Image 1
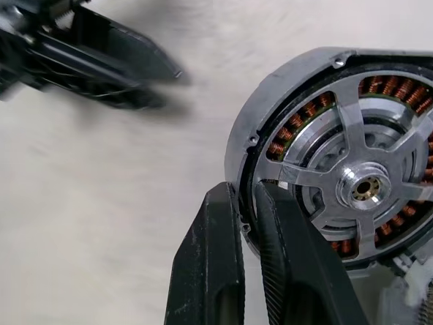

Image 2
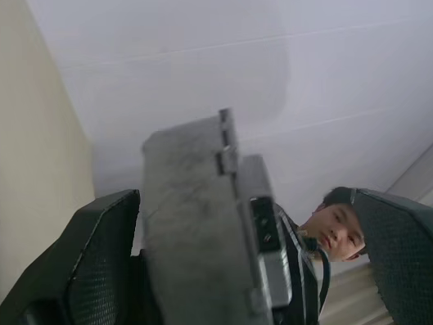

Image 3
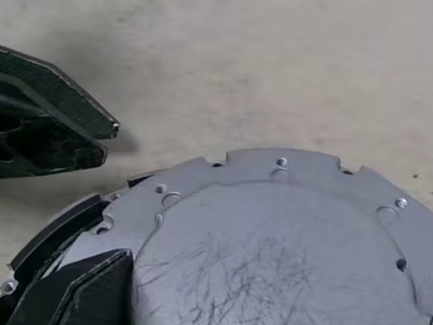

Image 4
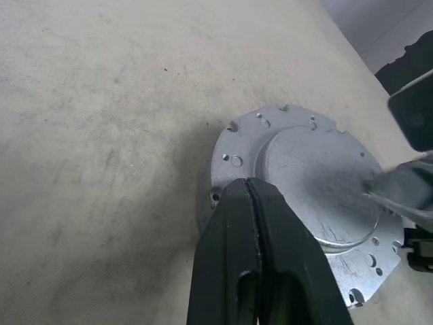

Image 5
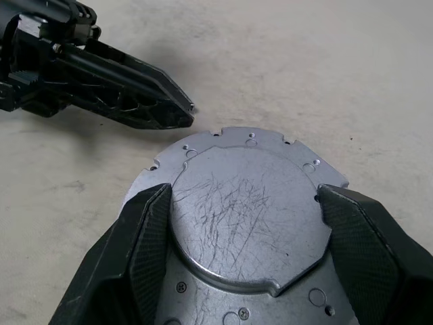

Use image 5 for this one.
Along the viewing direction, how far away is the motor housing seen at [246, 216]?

Looks like 9.3 cm.

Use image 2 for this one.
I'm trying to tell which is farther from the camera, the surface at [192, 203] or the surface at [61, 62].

The farther one is the surface at [61, 62].

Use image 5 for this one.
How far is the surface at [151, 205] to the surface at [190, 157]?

Roughly 3.7 cm in a straight line.

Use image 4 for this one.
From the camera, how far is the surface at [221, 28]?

The surface at [221, 28] sits about 21.7 cm away.

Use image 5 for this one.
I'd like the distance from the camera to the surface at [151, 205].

Looks like 7.8 cm.

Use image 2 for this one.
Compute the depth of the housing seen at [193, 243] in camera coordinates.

I'd estimate 8.1 cm.

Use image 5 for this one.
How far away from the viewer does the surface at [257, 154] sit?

11.4 cm, roughly.

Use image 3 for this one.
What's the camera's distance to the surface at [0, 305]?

Depth: 10.5 cm.

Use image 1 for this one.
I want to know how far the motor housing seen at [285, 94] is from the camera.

8.4 cm from the camera.

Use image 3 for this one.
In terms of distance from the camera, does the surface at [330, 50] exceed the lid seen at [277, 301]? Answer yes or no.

yes

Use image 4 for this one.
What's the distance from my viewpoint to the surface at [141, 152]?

Its depth is about 11.1 cm.

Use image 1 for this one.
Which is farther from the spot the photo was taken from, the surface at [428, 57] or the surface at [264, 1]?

Looks like the surface at [264, 1].

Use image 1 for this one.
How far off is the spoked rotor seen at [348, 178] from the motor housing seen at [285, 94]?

About 3.6 cm, straight-line.

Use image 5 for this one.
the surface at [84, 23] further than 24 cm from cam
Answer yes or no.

no

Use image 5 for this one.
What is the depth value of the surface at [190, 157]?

11.2 cm or so.

